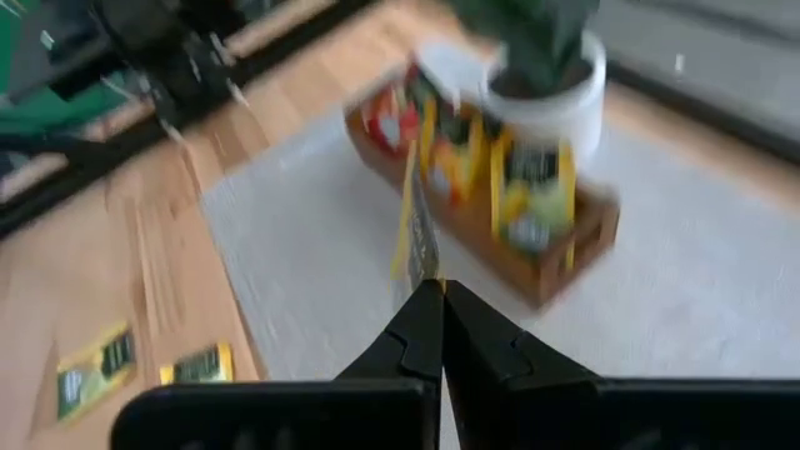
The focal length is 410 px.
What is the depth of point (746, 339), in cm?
23.3
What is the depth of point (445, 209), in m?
0.304
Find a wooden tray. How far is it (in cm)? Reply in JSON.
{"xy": [540, 275], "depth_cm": 24.7}
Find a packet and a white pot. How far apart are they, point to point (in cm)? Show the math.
Packet: at (95, 370), depth ≈ 37.1 cm
White pot: at (563, 116), depth ≈ 28.6 cm
Offset in the image plane ≈ 45.3 cm
Depth offset = 37.1 − 28.6 = 8.5 cm
Straight-line distance = √(offset in the image plane² + depth offset²) = √(45.3² + 8.5²) = 46.1 cm
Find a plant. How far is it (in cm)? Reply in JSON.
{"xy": [538, 25], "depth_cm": 24.5}
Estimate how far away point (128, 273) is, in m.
0.438
